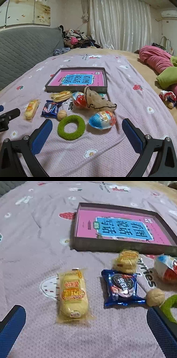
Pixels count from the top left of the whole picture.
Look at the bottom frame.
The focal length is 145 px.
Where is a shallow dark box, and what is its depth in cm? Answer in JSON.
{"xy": [120, 247], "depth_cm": 34.0}
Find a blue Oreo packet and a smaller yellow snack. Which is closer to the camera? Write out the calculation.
Blue Oreo packet: pixel (121, 288), depth: about 23.4 cm
Smaller yellow snack: pixel (126, 262), depth: about 26.3 cm
Comparison: 23.4 < 26.3
Answer: blue Oreo packet
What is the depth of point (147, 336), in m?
0.18
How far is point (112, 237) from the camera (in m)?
0.39
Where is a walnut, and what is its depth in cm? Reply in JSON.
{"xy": [155, 296], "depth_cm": 21.8}
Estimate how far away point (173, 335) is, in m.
0.07
